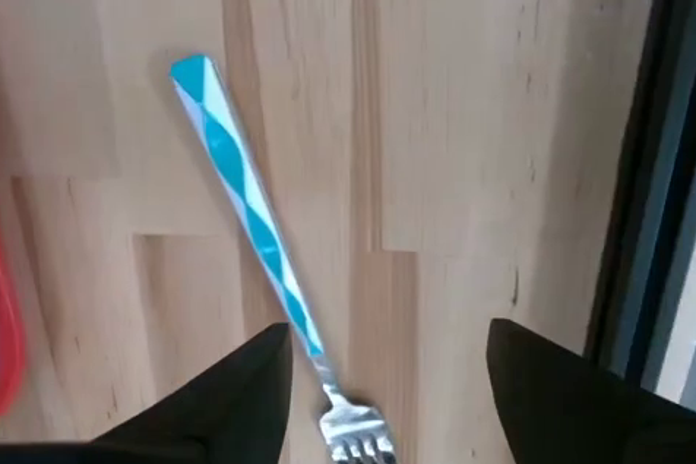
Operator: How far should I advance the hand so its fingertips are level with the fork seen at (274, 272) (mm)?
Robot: Roughly 72 mm.
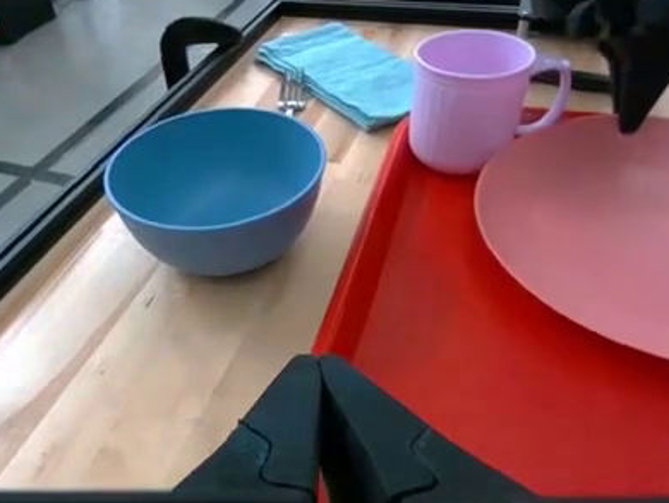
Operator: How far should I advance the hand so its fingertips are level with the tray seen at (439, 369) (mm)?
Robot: Roughly 198 mm.
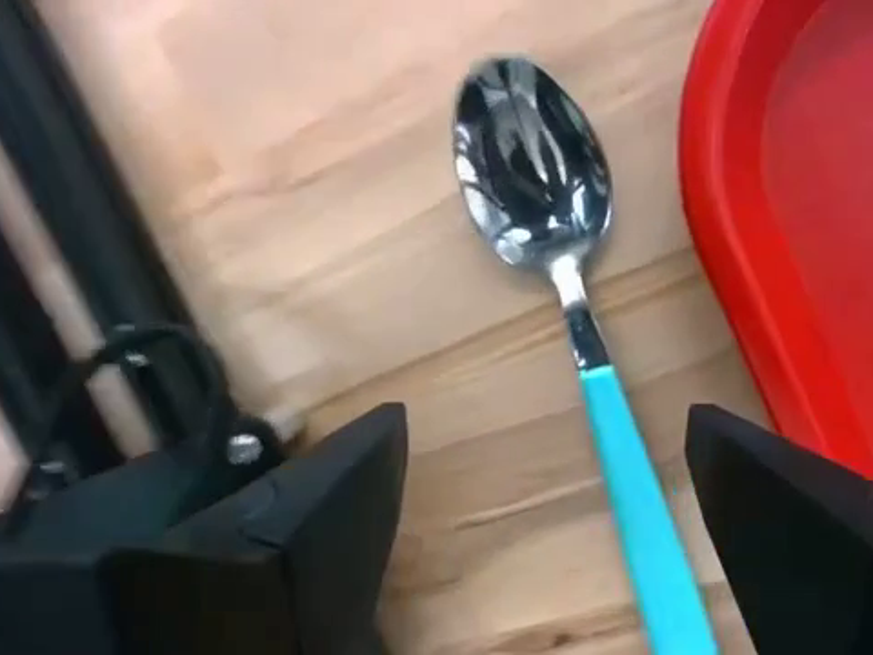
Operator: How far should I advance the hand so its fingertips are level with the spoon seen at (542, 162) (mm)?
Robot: Roughly 69 mm.
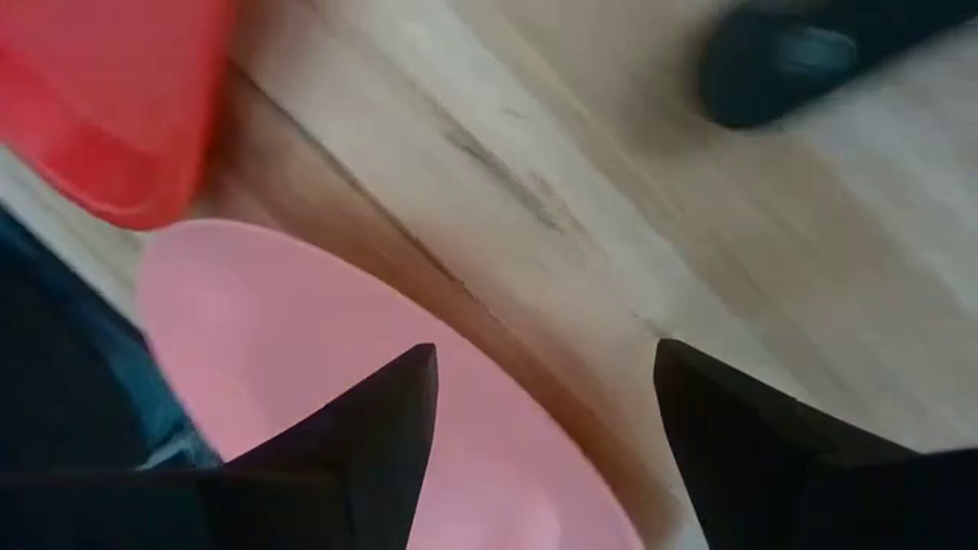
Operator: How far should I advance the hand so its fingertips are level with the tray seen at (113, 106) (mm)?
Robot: Roughly 88 mm.
